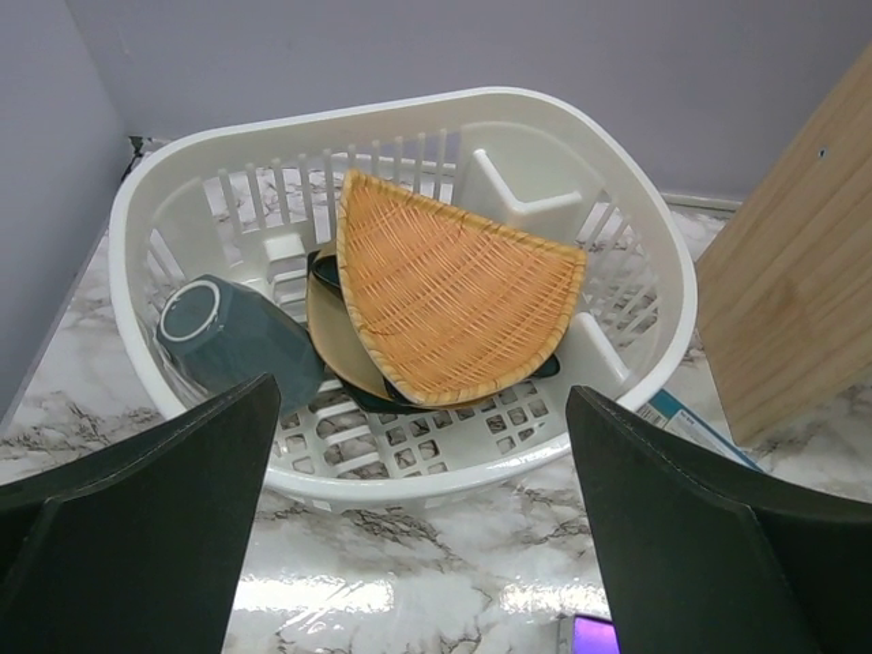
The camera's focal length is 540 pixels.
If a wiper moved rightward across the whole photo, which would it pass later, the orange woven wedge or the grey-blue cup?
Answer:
The orange woven wedge.
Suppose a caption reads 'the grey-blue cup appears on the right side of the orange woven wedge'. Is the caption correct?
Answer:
No.
